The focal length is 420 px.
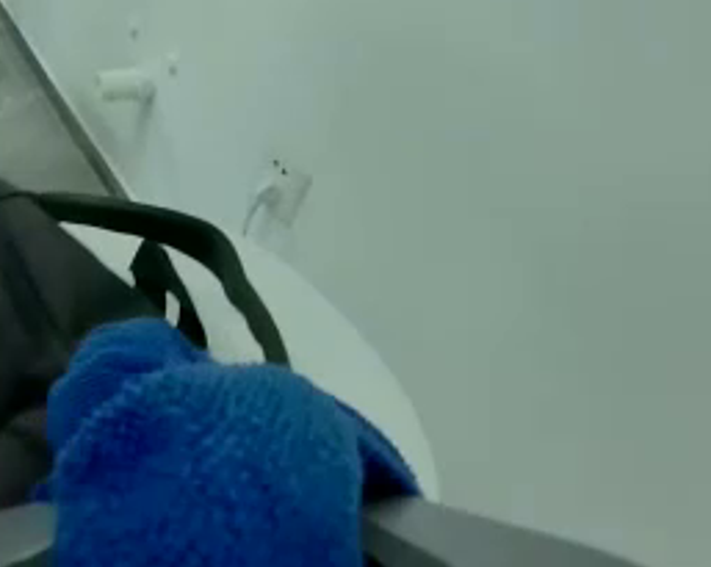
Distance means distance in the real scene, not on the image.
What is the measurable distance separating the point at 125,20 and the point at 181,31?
20.5 cm

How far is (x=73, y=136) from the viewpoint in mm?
954

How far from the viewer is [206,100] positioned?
53.3 cm

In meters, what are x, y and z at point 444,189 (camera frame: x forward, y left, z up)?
(0.369, -0.078, 0.080)

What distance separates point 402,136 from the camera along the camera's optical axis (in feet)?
1.228

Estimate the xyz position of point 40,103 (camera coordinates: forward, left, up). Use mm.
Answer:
(989, 959, 582)

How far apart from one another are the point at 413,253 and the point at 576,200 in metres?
0.157

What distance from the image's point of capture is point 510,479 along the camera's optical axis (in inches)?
17.10

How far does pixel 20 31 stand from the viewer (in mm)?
1007

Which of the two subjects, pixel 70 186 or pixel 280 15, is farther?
pixel 70 186

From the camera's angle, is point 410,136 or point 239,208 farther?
point 239,208

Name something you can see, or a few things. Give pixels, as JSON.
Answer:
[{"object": "cloth", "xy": [208, 524]}]

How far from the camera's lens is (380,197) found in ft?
1.363

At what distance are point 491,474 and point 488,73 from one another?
0.392 meters

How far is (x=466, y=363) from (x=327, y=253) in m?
0.193

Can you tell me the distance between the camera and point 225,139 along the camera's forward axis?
0.538 m

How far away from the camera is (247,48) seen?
448 mm

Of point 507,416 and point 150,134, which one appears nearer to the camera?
point 507,416
